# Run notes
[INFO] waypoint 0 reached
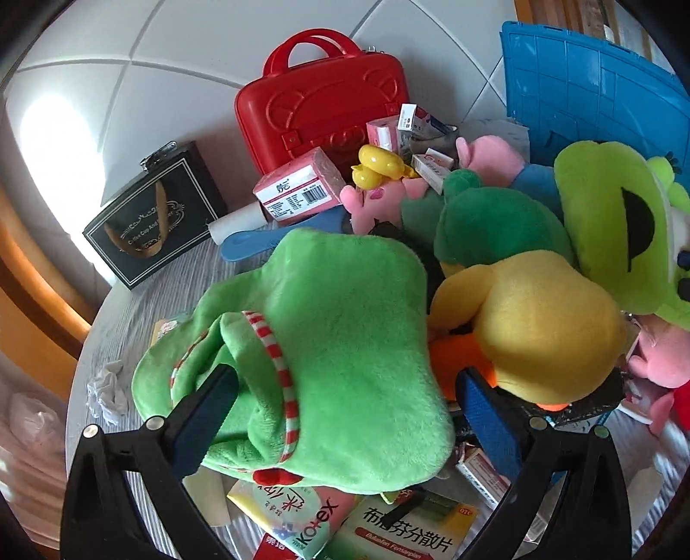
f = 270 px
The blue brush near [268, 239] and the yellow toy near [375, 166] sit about 0.177 m from each other.
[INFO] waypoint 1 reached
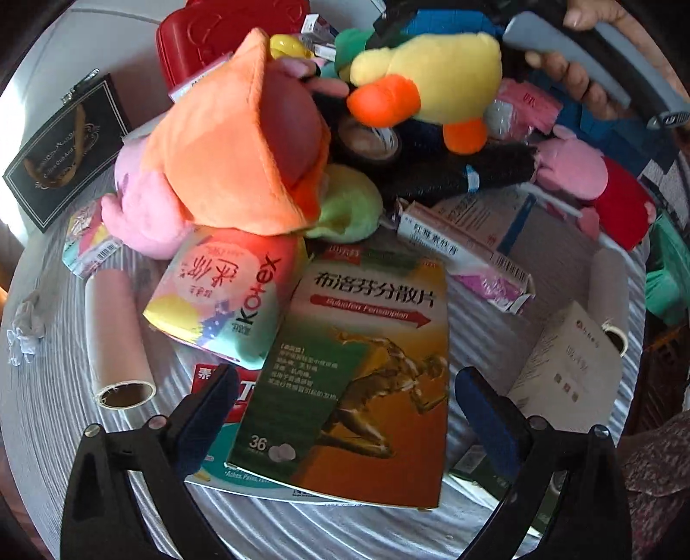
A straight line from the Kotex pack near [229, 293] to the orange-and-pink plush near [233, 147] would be 0.071 m long.
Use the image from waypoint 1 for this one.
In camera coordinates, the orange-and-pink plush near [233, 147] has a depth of 0.094 m.
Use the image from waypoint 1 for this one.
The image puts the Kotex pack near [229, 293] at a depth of 0.126 m.
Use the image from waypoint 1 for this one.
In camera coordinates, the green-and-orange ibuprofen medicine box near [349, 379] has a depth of 0.112 m.
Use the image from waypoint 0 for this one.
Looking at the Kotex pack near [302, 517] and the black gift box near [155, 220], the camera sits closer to the Kotex pack.
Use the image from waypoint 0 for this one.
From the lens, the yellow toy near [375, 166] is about 0.257 m away.
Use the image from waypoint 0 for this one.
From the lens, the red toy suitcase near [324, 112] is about 0.341 m away.
